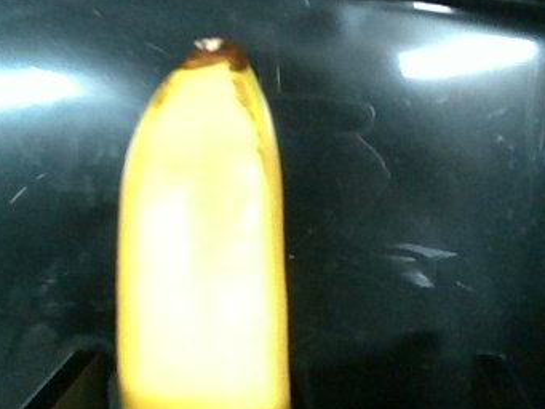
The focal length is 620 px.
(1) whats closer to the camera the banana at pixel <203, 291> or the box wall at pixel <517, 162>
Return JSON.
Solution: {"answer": "banana"}
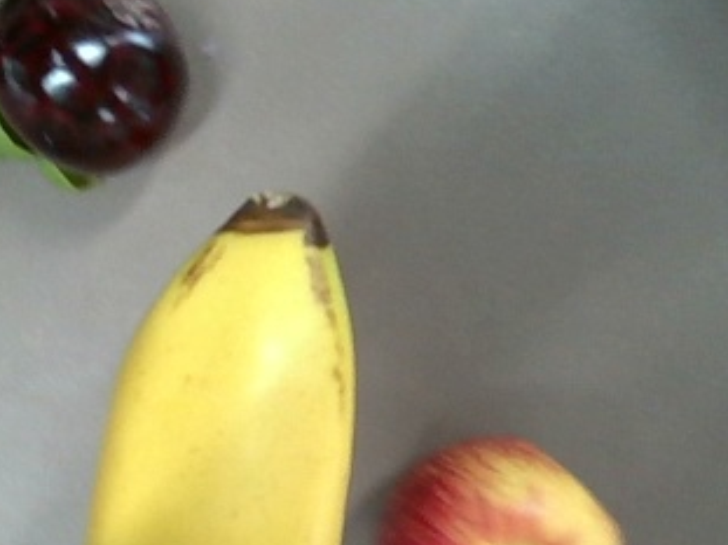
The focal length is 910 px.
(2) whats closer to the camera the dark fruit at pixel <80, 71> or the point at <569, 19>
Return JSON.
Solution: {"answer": "dark fruit at pixel <80, 71>"}
